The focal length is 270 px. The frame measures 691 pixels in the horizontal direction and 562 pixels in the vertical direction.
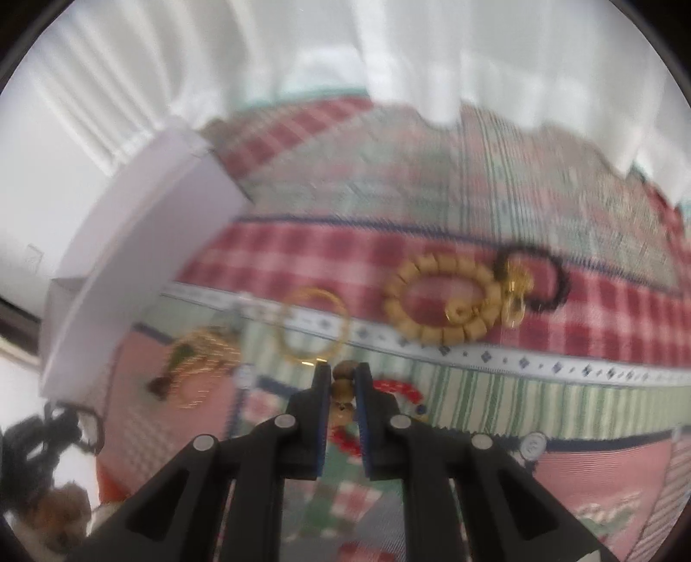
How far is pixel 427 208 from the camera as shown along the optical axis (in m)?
0.240

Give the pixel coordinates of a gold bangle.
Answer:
(313,324)

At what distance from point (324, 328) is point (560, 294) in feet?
0.697

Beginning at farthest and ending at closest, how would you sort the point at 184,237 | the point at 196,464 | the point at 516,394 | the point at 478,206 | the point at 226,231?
the point at 226,231
the point at 184,237
the point at 478,206
the point at 516,394
the point at 196,464

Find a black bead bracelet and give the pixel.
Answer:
[549, 277]

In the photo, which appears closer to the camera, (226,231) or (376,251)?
(376,251)

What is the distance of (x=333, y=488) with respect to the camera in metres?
0.168

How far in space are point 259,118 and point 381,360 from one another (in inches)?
19.22

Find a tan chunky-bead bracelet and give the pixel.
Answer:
[436, 298]

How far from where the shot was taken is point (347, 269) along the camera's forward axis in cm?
23.6

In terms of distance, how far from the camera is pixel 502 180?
0.231 metres

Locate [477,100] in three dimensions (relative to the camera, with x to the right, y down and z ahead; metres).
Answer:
(0.206, -0.299, 0.277)

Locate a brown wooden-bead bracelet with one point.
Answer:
(344, 391)

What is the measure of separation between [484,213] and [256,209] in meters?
0.256

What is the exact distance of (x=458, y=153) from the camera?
0.259 metres

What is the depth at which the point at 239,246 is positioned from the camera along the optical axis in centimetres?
28.3

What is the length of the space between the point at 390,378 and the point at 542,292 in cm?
15.0

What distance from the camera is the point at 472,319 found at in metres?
0.185

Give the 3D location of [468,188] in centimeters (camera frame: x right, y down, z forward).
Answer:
(13.3, -11.4, 23.7)

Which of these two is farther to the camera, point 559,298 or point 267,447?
point 559,298

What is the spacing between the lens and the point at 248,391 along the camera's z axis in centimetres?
21.6
